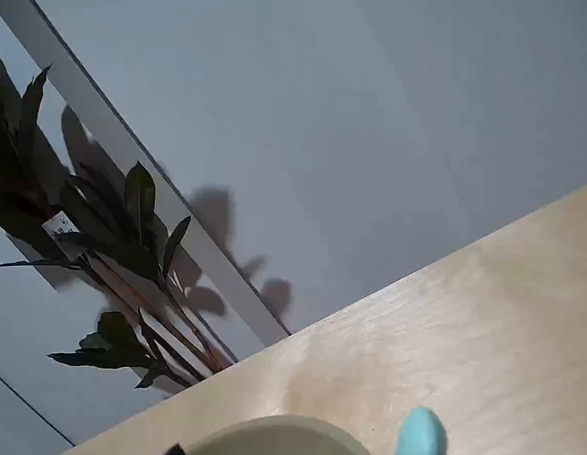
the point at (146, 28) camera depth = 1.53 metres
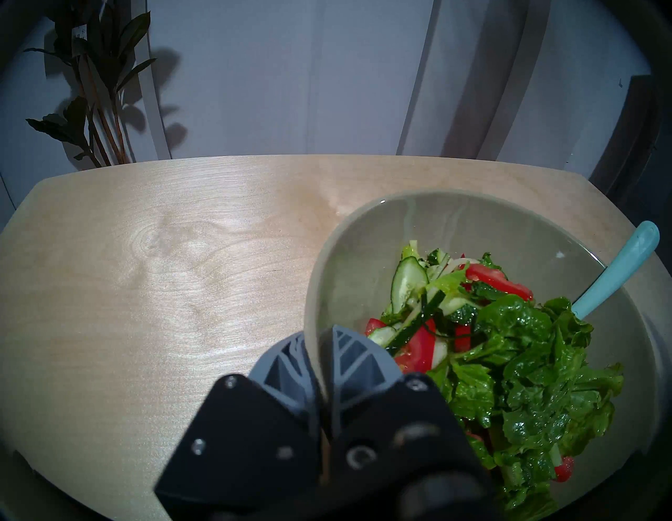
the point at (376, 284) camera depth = 0.16 metres
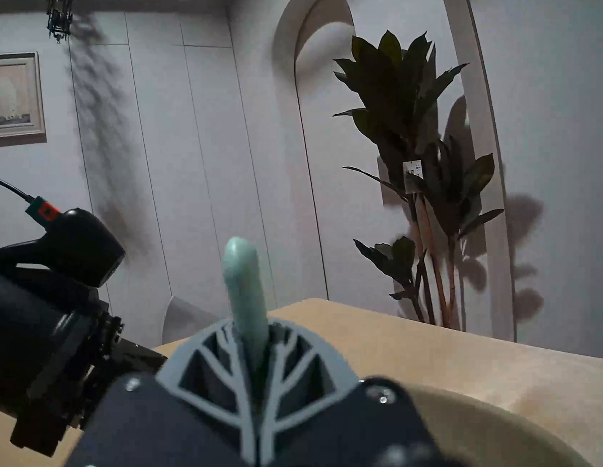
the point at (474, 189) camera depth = 1.30 metres
